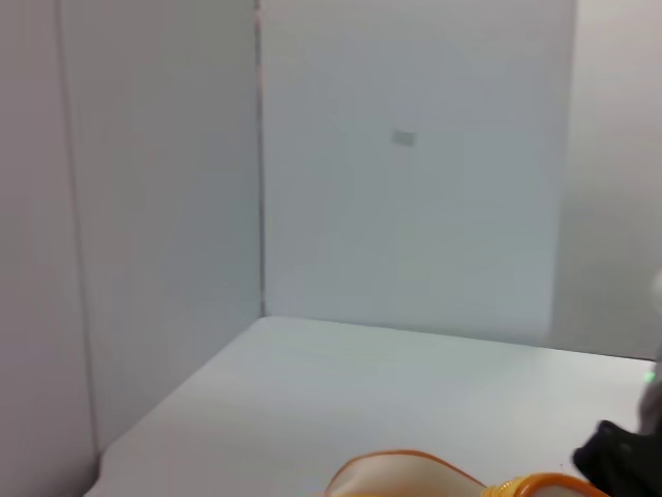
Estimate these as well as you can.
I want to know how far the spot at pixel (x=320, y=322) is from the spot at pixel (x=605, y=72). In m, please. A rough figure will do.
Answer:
approximately 1.30 metres
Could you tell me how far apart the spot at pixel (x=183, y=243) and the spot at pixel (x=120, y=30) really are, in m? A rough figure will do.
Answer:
approximately 0.23 metres
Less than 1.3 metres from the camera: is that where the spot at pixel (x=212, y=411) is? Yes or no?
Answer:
yes
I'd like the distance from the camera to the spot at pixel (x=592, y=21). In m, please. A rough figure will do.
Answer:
approximately 1.70 metres
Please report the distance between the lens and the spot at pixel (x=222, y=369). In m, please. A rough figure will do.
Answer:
approximately 0.74 metres
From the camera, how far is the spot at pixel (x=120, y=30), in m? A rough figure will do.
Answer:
approximately 0.56 metres
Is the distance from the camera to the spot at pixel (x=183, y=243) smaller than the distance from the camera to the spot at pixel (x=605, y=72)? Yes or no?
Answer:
yes
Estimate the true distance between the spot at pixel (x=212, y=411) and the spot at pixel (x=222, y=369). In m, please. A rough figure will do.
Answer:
approximately 0.10 metres
